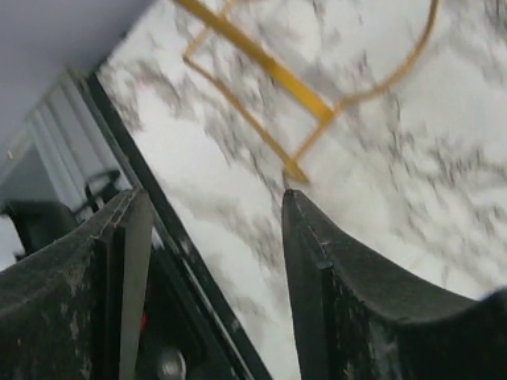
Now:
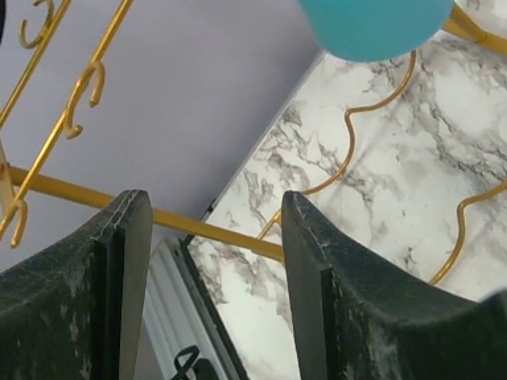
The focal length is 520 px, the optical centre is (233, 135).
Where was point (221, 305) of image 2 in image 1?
[137, 133]
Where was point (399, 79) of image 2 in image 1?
out of view
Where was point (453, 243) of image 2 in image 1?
[414, 44]
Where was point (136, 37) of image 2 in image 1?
out of view
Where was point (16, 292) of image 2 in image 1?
on the gripper
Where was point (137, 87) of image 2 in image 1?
out of view
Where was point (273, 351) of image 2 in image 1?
[199, 172]
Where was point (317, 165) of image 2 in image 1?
out of view
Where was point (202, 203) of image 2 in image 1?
[115, 31]
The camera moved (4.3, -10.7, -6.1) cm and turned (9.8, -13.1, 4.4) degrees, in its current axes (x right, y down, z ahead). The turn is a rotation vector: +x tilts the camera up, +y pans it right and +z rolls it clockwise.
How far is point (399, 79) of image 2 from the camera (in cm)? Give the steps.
Match in image 1: out of view, so can't triangulate
Estimated depth ≈ 52.2 cm
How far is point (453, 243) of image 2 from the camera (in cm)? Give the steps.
Match in image 1: (414, 44)
Lens distortion: small
Without the rotation = (414, 44) rotated by (-9.8, 13.1, -4.4) degrees = (551, 109)
Parallax in y = 109 - 243 = -134 px
Pixels from centre = 109 - 135 = -26 px
Depth = (focal length * move down - pixels from centre * move ahead) / parallax = (520 * (-10.7) - (-26) * (-6.1)) / (-134) = (-5564 - 158.6) / (-134) = -5722.6 / (-134) = 42.7 cm
